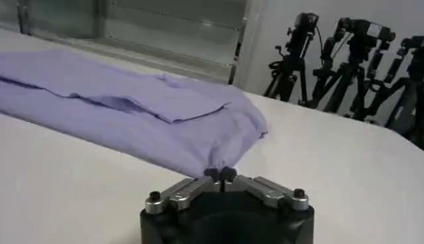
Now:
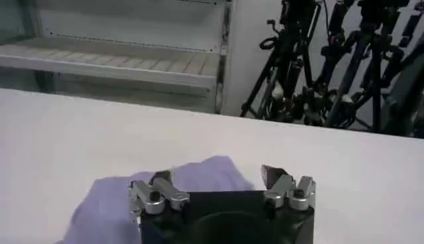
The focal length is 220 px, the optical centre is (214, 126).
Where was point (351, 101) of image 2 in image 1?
hidden
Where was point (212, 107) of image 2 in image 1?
hidden
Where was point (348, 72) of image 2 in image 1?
[336, 94]
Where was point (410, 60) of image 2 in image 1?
[389, 94]
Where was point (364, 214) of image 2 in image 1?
[287, 126]
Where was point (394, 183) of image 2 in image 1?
[315, 125]
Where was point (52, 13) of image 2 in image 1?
[115, 22]
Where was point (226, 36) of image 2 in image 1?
[239, 48]
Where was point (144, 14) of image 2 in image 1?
[183, 31]
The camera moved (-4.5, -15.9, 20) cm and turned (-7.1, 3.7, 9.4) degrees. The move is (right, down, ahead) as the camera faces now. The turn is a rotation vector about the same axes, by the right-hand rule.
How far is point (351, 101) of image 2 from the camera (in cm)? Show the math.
In image 1: hidden, so can't triangulate
Estimated depth ≈ 93.5 cm
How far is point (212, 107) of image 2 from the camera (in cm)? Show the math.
In image 1: hidden, so can't triangulate
Estimated depth ≈ 113.3 cm
